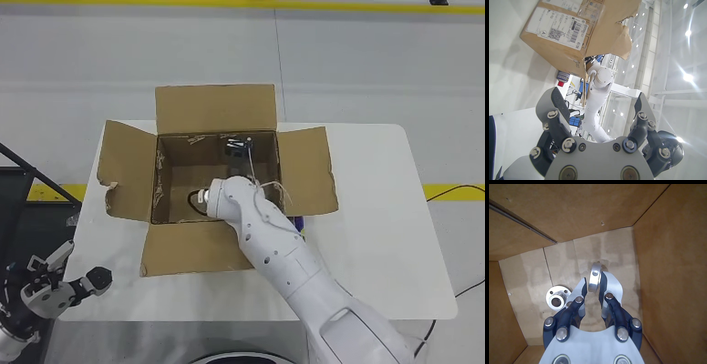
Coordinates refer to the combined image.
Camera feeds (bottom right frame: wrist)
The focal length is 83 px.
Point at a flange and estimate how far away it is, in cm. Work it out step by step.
Location: (557, 300)
Endpoints: (550, 307), (563, 285)
Size in the image = √((563 - 550)² + (307 - 285)²) = 26 px
Physical size ≈ 4.9 cm
Depth = focal length · physical size / size in the image = 83 · 4.9 / 26 = 15.6 cm
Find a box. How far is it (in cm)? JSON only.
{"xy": [668, 269], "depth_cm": 9.4}
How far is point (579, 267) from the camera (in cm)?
16.7
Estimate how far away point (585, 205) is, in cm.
7.3
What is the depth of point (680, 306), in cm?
8.3
